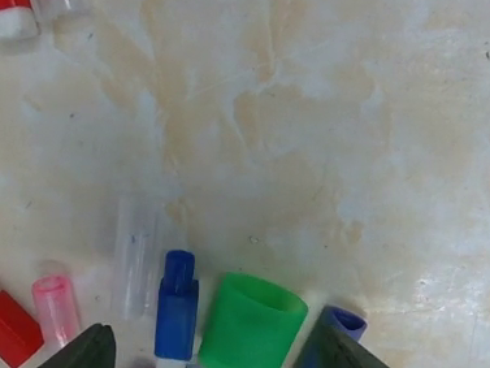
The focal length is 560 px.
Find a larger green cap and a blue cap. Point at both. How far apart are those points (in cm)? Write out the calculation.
Larger green cap: pixel (256, 317), depth ≈ 16.5 cm
Blue cap: pixel (176, 315), depth ≈ 17.0 cm
Difference across the image ≈ 2.4 cm
Depth difference = 17.0 − 16.5 = 0.5 cm
Straight-line distance = √(difference across the image² + depth difference²) = √(2.4² + 0.5²) = 2.5 cm
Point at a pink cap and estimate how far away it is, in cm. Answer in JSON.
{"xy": [53, 291], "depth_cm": 18.1}
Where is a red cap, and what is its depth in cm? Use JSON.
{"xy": [0, 321], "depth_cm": 18.6}
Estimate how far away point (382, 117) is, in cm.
14.9
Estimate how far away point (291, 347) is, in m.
0.180
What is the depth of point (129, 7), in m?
0.150
